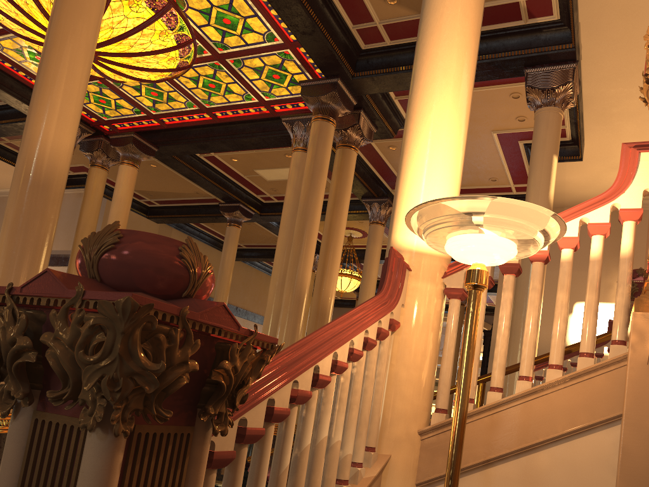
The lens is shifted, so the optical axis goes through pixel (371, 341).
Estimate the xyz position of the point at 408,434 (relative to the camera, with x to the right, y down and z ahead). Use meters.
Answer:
(0.20, 0.45, 2.68)

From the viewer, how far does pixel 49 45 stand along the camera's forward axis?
13.9ft

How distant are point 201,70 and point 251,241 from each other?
31.8 ft

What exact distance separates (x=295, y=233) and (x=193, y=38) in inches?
121

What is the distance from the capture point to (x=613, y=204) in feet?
8.43

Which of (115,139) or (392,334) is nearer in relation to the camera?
(392,334)

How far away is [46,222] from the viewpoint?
13.7ft

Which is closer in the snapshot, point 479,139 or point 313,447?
point 313,447

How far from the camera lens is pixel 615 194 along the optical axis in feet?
8.42

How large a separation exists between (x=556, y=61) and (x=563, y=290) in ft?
18.4

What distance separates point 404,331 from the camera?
2.73 metres

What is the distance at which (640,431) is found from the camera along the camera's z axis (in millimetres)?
2226

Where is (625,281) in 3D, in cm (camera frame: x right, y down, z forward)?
(116, -27, 250)

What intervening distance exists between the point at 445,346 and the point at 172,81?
8.45 metres

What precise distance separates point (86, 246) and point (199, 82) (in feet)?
30.0

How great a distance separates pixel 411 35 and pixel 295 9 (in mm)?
1587

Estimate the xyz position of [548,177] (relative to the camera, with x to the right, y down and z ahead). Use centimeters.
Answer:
(225, -207, 695)

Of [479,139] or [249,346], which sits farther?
[479,139]

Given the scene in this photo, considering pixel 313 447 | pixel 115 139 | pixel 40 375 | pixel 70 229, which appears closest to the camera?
pixel 40 375

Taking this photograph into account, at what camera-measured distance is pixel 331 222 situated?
864 centimetres

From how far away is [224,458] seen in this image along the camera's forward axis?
1.52 m

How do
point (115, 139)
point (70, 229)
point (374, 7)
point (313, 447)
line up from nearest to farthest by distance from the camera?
1. point (313, 447)
2. point (374, 7)
3. point (115, 139)
4. point (70, 229)

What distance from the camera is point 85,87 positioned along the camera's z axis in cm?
442
